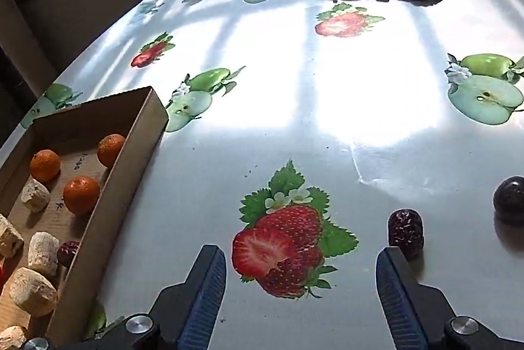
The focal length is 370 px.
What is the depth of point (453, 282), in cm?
16.7
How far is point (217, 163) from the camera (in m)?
0.269
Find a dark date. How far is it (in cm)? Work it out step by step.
Position in the image: (405, 226)
Edge pixels: (387, 235), (424, 235)
Size in pixels = 424 - 387 = 37 px
True size: about 1.9 cm
Depth = focal length * true size / size in pixels = 370 * 1.9 / 37 = 19.0 cm
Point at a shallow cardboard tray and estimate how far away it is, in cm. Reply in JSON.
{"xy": [138, 152], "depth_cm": 27.7}
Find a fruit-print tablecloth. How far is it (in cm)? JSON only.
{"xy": [364, 117], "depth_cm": 26.1}
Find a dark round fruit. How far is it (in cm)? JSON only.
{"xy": [515, 199], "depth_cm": 16.8}
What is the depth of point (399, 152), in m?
0.232
